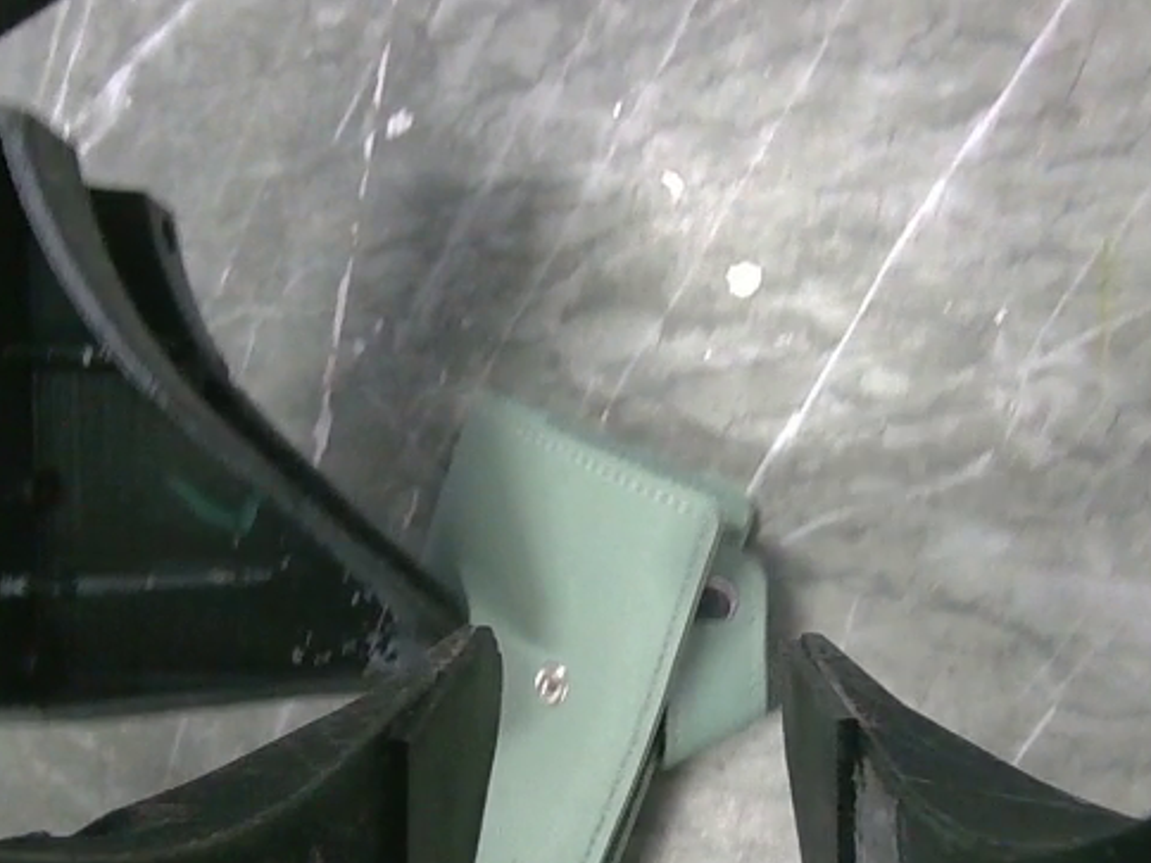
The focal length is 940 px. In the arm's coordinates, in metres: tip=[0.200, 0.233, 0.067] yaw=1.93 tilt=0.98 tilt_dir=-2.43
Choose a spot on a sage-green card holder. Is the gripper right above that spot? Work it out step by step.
Sage-green card holder: at (607, 567)
Spot straight below the gripper: (777, 619)
Error right in the picture ≈ -0.033 m
Error up in the picture ≈ 0.010 m
Picture right, in the arm's axes = (cos(yaw), sin(yaw)) = (cos(1.93), sin(1.93)) = (-0.352, 0.936)
Picture up, in the arm's axes = (-sin(yaw), cos(yaw)) = (-0.936, -0.352)
Move = error right * picture right + error up * picture up = -0.033 * (-0.352, 0.936) + 0.010 * (-0.936, -0.352) = (0.002, -0.034) m
Goal = tip + move = (0.200, 0.233) + (0.002, -0.034) = (0.202, 0.199) m
Length of the move = sqrt(0.002^2 + (-0.034)^2) = 0.034 m
Lined up (within 0.02 m)? 0.034 >= 0.02, so no
